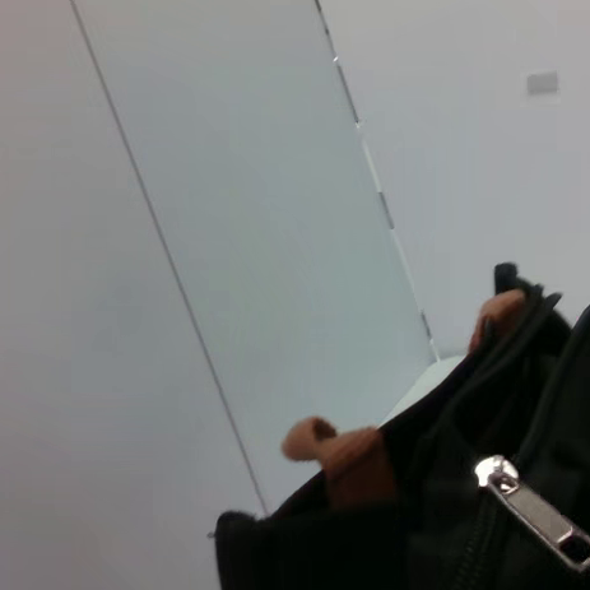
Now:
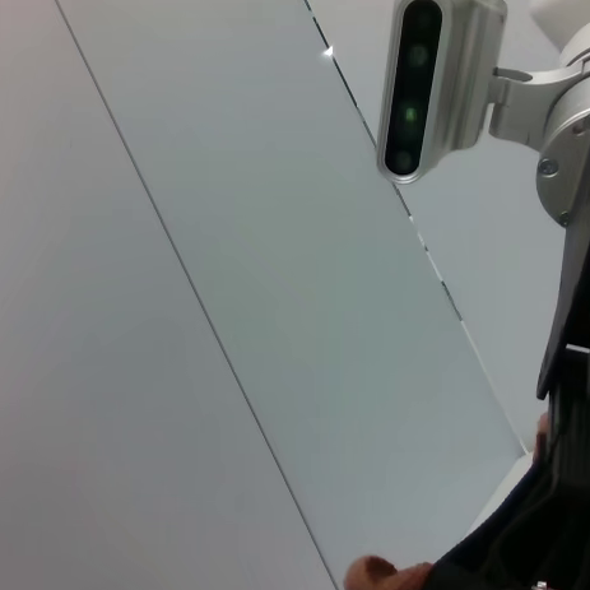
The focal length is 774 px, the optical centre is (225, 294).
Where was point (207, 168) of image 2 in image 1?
[148, 43]
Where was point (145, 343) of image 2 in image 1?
[72, 221]
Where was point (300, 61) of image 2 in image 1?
out of view
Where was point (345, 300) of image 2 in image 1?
[279, 199]
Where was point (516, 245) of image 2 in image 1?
[450, 160]
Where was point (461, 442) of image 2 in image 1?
[375, 349]
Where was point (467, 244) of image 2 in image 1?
[402, 154]
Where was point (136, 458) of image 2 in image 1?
[56, 337]
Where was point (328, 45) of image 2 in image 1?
out of view
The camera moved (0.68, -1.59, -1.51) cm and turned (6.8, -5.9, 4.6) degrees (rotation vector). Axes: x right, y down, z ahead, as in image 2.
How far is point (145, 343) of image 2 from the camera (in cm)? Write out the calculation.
In image 1: (72, 221)
Lens distortion: small
Without the rotation = (72, 221) rotated by (-6.8, 5.9, -4.6) degrees = (152, 323)
Disparity in y = 323 - 343 = -20 px
Pixels from centre = 323 - 294 = 29 px
Depth = (focal length * move down - pixels from centre * move ahead) / disparity = (774 * (-1.59) - 29 * (-1.51)) / (-20) = (-1230.66 - (-43.79)) / (-20) = -1186.87 / (-20) = 59.3 cm
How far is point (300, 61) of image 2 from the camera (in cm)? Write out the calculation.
In image 1: out of view, so can't triangulate
Depth by eye: about 87.1 cm
